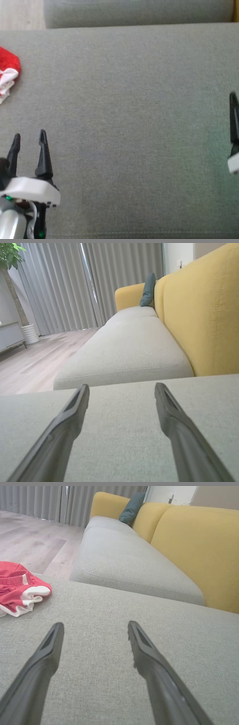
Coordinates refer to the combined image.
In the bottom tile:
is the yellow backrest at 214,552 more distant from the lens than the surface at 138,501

nope

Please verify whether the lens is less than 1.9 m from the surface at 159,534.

yep

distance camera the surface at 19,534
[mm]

1906 mm from the camera.

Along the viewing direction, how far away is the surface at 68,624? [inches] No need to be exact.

About 10 in from the camera.

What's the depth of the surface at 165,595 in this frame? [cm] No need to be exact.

Roughly 66 cm.

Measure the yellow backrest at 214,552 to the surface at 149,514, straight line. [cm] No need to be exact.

I get 121 cm.

